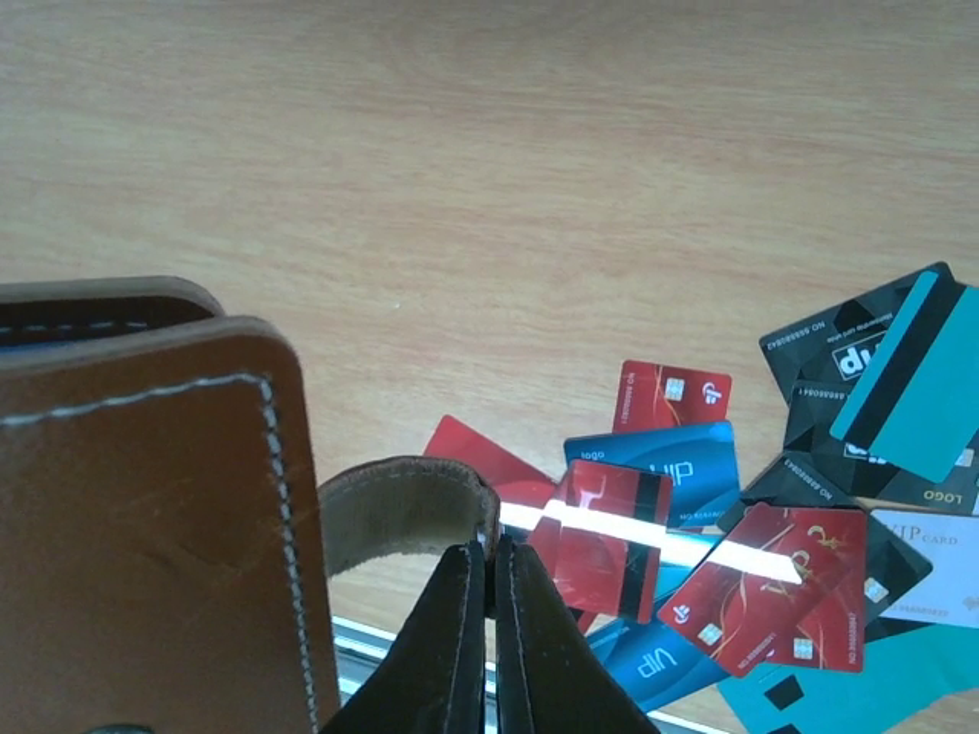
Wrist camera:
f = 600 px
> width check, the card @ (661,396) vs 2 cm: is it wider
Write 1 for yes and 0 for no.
1
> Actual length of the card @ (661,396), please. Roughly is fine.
~5 cm
